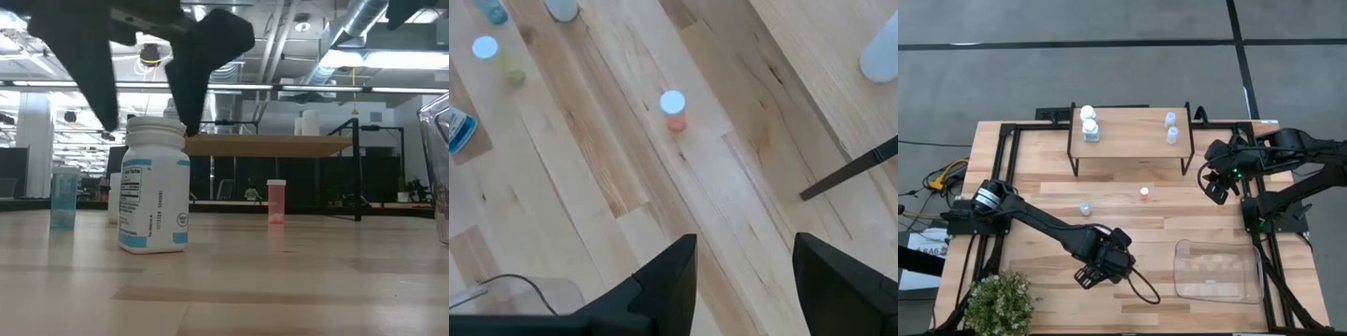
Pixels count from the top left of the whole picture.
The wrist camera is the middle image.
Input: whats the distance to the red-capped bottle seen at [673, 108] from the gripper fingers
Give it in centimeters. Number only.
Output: 26.9
